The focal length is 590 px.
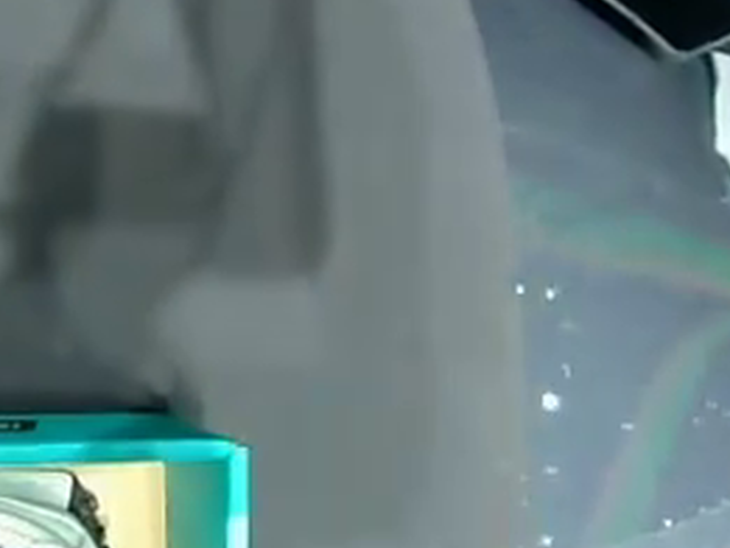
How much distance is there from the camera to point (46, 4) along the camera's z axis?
337 mm

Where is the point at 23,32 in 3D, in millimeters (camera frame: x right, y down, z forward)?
(-206, -174, 327)

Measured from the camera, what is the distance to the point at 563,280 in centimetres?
158.4

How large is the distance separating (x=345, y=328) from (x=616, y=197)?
1.667 metres

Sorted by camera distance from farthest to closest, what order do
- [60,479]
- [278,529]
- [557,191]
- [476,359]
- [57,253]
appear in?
[557,191], [476,359], [278,529], [57,253], [60,479]

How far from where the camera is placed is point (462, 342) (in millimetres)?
447

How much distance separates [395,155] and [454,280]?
0.333 ft

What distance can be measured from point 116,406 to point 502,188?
350 mm

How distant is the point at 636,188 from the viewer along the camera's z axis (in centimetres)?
187.7

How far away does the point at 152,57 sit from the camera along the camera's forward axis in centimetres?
36.5

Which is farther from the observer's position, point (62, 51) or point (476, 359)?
point (476, 359)

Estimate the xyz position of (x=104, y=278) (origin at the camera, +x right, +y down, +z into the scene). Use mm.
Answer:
(-152, 0, 327)

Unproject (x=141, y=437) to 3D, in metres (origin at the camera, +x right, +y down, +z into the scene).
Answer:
(-0.083, 0.061, 0.205)

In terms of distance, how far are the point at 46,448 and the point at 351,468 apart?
0.241m

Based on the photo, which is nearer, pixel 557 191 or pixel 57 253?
pixel 57 253

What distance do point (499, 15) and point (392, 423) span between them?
161.8cm

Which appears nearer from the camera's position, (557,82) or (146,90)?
(146,90)

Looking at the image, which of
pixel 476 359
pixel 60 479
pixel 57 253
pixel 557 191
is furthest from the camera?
pixel 557 191

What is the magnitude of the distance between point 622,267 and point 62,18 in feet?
5.705

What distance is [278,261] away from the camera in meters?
0.382

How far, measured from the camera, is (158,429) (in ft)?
0.769

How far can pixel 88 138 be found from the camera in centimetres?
33.6

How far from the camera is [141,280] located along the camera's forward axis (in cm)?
33.7
